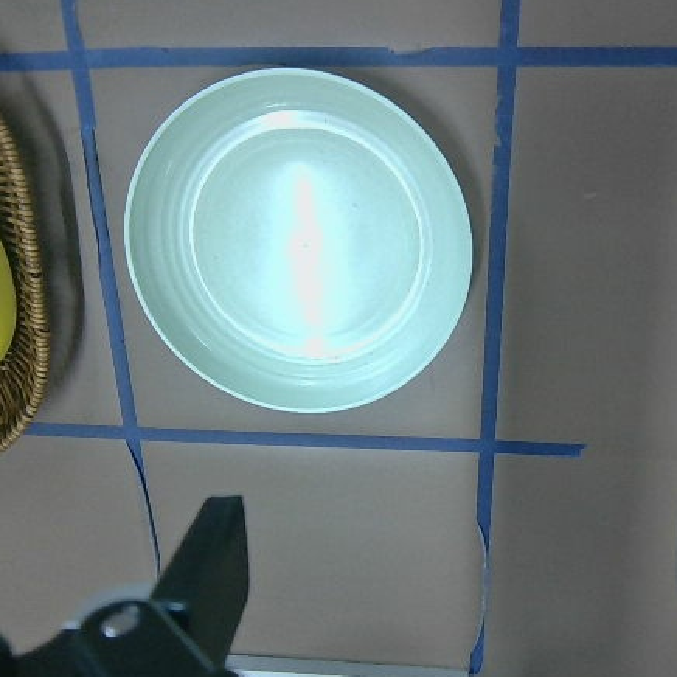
Figure out whether the plate at pixel [298, 246] lies left or right of the hand.

left

How much approach distance remains between the fingertips and the plate at pixel [298, 246], in mm? No need to be exact. Number only.

276

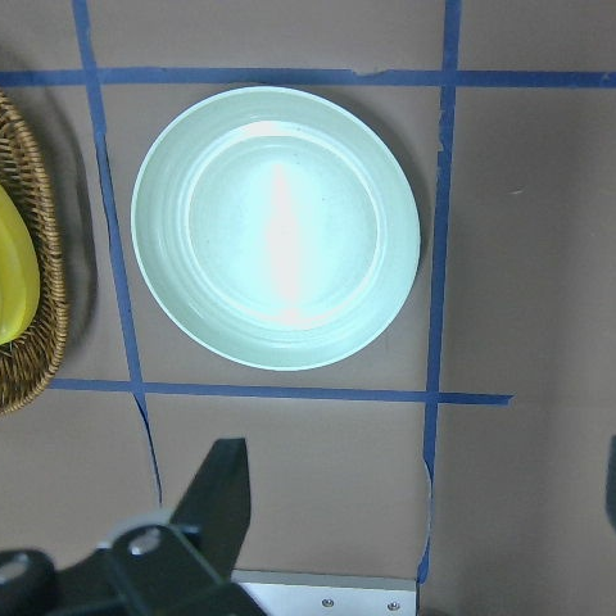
Figure out whether the plate at pixel [275, 221] lies left or right of the hand.

left

How much approach distance remains between the fingertips and the plate at pixel [275, 221], in mm? No need to be exact. Number only.

275

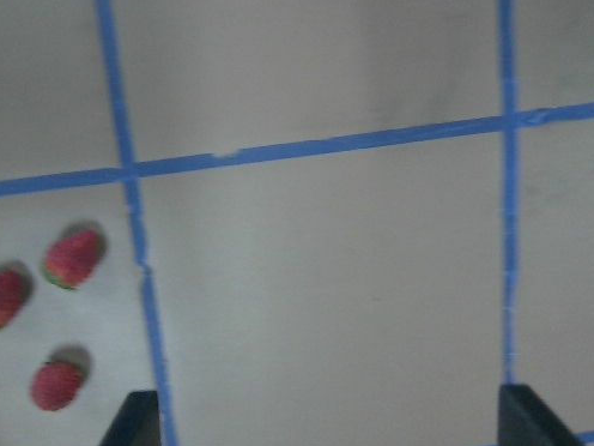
Figure out whether the strawberry at pixel [72, 258] lies left or right of the hand.

left

How much approach distance remains between the fingertips and the strawberry at pixel [72, 258], in mm? No need to be exact. Number only.

175

